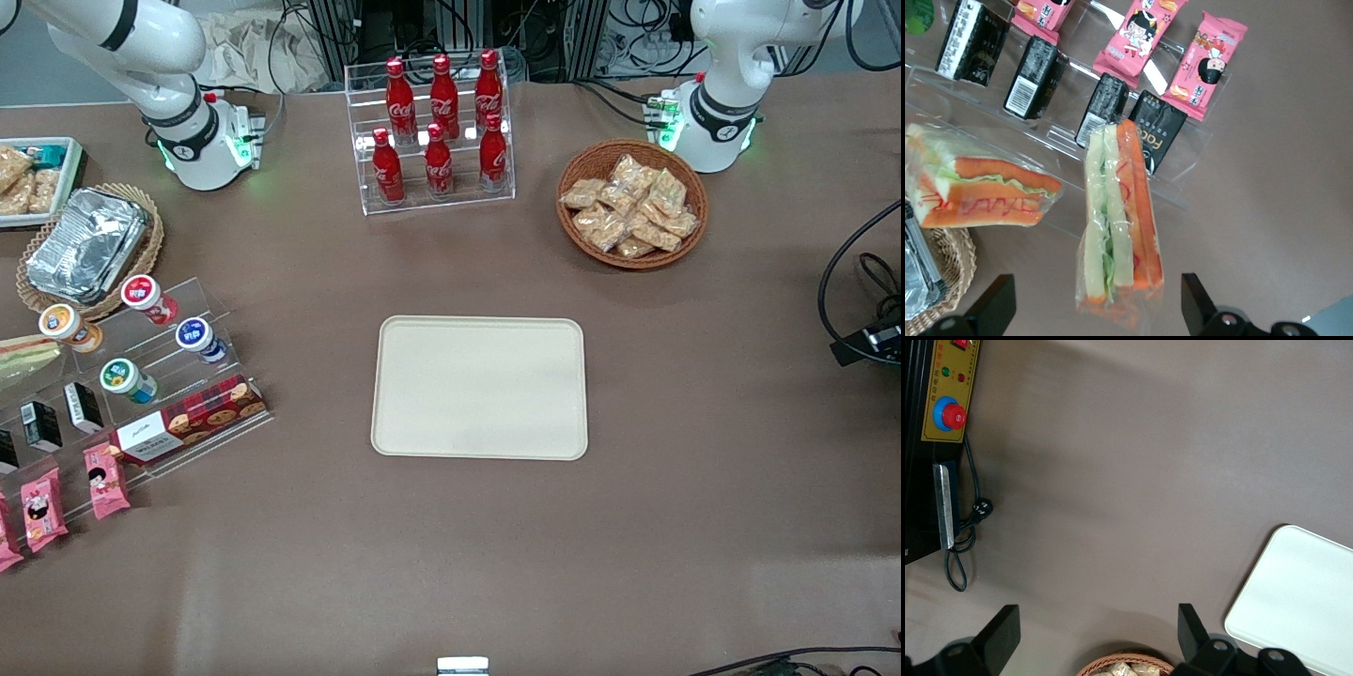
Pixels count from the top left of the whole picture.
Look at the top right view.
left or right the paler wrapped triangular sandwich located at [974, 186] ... left
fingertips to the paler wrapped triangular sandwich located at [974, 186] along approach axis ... 31 mm
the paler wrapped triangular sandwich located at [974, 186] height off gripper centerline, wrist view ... up: 44 mm
